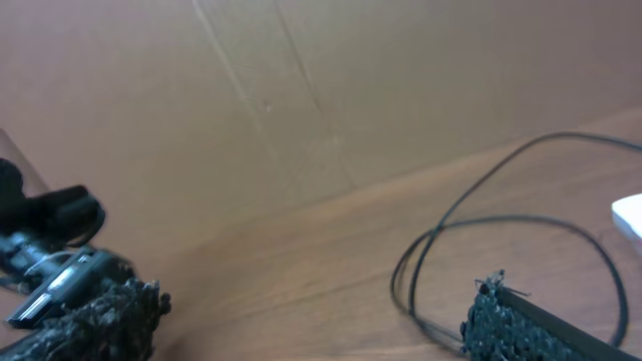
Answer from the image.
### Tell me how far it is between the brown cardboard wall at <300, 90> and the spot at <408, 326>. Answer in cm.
44.3

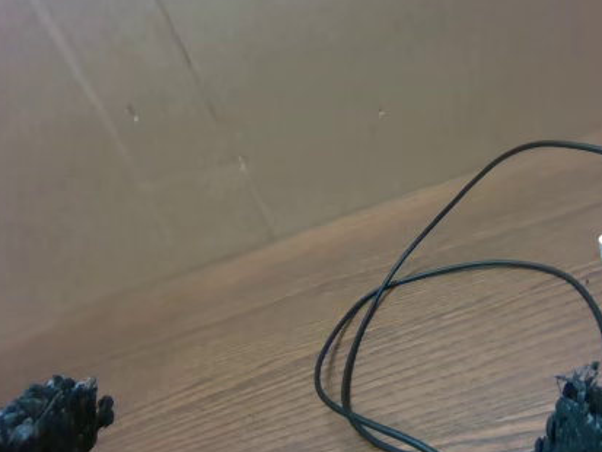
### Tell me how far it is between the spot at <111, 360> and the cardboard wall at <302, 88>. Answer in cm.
39.3

